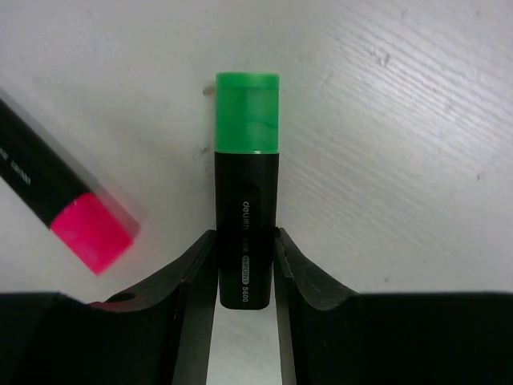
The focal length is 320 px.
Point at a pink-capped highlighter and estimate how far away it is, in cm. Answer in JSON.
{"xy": [34, 172], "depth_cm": 14.3}
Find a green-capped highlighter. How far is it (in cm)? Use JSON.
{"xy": [248, 95], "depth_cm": 12.4}
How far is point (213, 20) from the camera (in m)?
0.137
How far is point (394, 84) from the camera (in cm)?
13.6
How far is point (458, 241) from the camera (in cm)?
14.8
